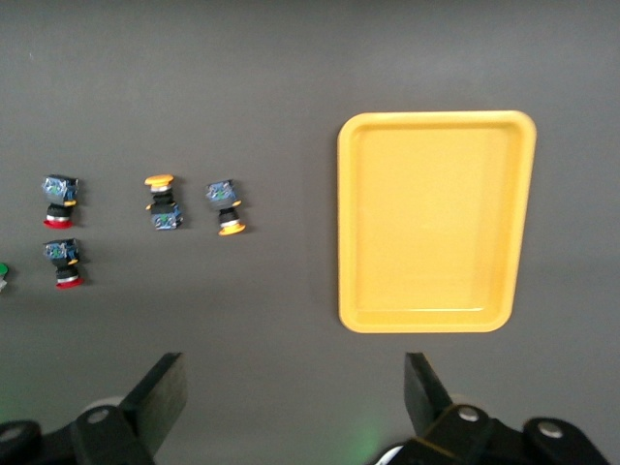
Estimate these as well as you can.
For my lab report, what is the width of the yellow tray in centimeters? 26.7 cm
